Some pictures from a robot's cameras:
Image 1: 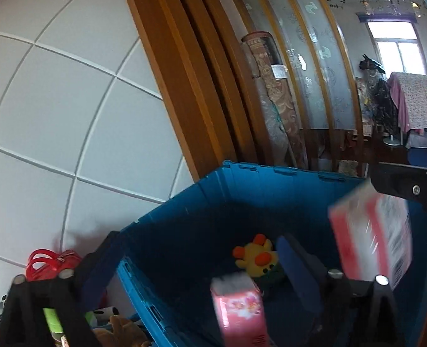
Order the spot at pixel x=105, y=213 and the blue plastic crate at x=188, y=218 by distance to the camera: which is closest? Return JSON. {"estimate": "blue plastic crate at x=188, y=218"}
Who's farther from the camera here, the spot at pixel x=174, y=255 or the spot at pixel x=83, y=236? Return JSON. {"estimate": "spot at pixel x=83, y=236"}
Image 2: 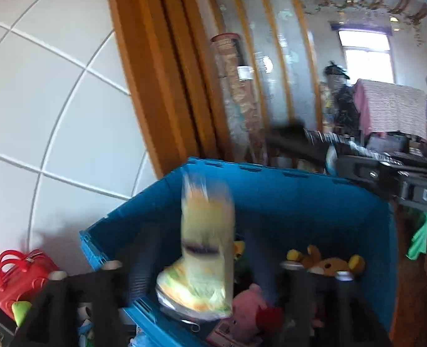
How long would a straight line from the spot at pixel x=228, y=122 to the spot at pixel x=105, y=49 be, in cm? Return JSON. {"estimate_cm": 84.3}
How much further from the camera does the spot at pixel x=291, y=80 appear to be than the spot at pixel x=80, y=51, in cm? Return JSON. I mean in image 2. {"estimate_cm": 64.4}
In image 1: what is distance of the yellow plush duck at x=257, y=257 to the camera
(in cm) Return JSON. {"estimate_cm": 48.5}
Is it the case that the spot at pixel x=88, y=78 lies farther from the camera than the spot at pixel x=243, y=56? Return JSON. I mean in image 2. {"estimate": false}
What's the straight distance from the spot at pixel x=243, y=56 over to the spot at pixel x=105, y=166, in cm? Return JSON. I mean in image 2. {"estimate_cm": 109.0}
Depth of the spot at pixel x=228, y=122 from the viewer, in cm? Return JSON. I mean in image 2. {"estimate_cm": 120.5}
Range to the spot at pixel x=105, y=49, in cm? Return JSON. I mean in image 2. {"estimate_cm": 58.4}
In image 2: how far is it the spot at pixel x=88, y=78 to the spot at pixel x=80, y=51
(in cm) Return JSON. {"estimate_cm": 13.0}
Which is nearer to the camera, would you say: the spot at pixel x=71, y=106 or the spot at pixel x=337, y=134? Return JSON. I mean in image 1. {"estimate": "spot at pixel x=71, y=106"}
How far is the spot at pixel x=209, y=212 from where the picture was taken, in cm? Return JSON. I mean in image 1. {"estimate_cm": 56.9}
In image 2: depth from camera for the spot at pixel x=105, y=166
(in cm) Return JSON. {"estimate_cm": 68.8}
